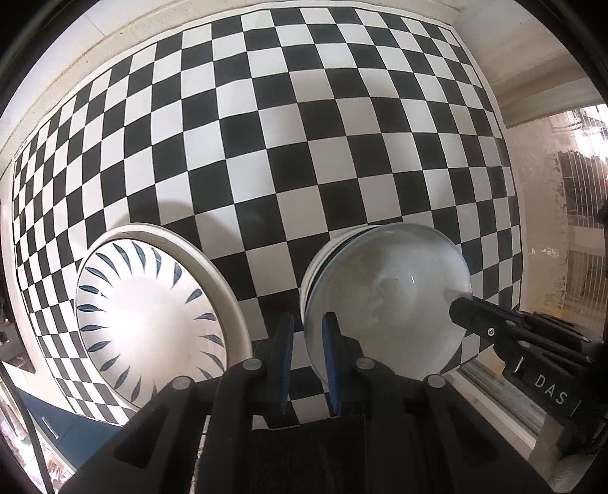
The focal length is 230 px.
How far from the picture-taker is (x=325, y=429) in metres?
0.227

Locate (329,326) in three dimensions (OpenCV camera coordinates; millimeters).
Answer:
(11, 32, 105)

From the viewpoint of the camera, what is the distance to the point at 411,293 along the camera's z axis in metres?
0.162

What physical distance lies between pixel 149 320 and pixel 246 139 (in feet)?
0.640

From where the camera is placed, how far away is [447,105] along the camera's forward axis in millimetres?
204

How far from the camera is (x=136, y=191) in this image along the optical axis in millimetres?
184

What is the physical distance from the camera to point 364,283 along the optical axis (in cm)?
17.3

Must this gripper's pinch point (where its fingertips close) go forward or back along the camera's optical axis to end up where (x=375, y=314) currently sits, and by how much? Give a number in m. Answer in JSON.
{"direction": "forward", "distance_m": 0.041}

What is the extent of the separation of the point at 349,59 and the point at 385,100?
6.5 centimetres

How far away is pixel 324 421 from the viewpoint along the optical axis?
0.235 meters

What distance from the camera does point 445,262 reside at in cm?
13.8

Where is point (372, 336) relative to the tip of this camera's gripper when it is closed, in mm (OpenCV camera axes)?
(52, 26, 36)

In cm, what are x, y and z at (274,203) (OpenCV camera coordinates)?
(-2.7, -4.8, 20.2)

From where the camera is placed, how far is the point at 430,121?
205mm

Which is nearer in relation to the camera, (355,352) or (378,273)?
(355,352)

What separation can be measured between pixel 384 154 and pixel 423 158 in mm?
48

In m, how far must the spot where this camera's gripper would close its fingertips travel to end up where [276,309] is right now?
0.089

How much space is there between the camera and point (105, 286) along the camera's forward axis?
168mm

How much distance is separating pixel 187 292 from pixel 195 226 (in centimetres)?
6.1

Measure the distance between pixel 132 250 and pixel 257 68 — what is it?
0.704 feet

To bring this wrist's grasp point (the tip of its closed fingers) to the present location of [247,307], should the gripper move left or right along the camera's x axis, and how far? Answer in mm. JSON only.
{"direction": "left", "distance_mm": 54}

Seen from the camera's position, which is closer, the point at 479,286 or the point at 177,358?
the point at 177,358

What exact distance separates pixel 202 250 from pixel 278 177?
0.096 metres

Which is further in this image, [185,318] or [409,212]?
[409,212]

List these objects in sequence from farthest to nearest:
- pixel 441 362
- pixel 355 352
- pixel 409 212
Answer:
pixel 409 212
pixel 441 362
pixel 355 352

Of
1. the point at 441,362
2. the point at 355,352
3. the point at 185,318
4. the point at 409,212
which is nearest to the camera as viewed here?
the point at 355,352

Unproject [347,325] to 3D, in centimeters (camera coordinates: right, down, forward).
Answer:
(3.2, 5.1, 16.9)
